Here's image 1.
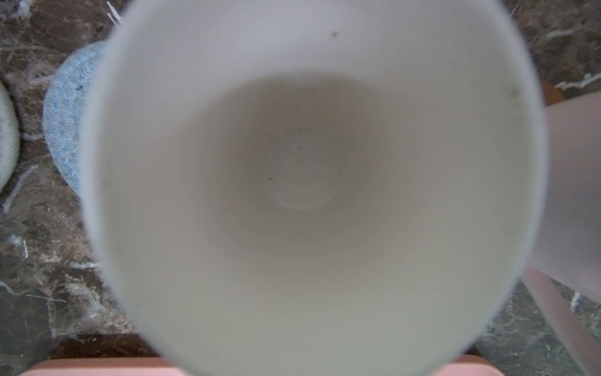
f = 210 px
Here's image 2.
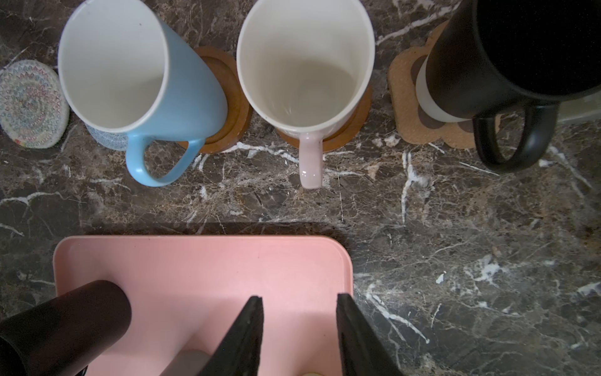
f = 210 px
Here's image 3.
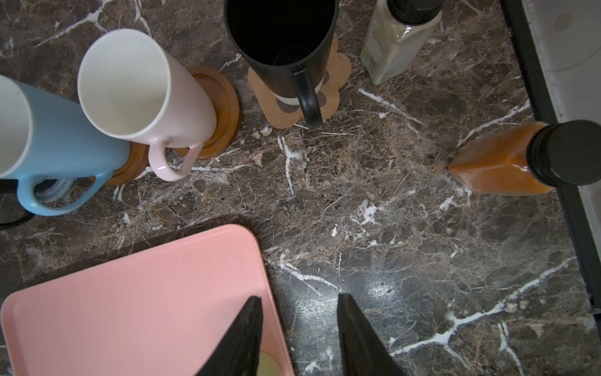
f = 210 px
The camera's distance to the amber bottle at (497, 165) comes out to 0.179 m.
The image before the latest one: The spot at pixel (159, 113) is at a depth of 0.140 m.
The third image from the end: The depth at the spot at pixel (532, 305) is 0.167 m.
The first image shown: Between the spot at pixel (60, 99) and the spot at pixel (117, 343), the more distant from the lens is the spot at pixel (117, 343).
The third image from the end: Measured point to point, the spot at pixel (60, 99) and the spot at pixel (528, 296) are 0.359 m apart.
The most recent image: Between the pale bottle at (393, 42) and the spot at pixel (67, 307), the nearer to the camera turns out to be the pale bottle at (393, 42).
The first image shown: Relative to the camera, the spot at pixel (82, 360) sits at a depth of 0.157 m.
